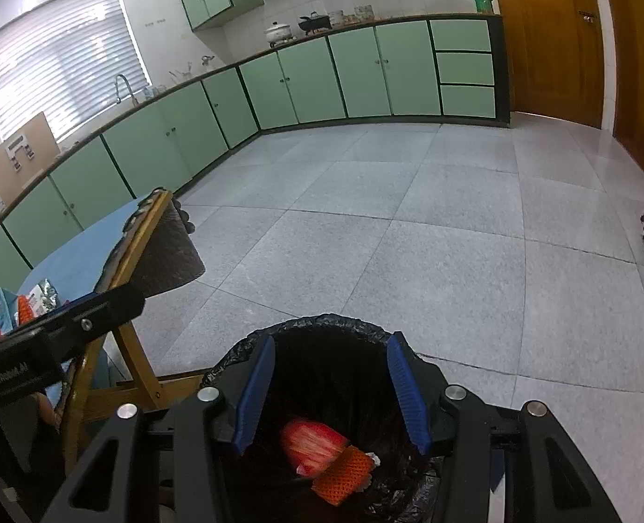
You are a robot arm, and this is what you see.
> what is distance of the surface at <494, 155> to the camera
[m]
It's roughly 1.199 meters from the lens.
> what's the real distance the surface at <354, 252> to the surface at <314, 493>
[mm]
729 millimeters
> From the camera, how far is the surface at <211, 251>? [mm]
It's about 1194 millimeters away.
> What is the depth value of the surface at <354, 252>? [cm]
Roughly 94.9 centimeters from the viewpoint.
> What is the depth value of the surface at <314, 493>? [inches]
Close to 14.5 inches.
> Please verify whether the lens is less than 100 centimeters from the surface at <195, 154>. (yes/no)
no
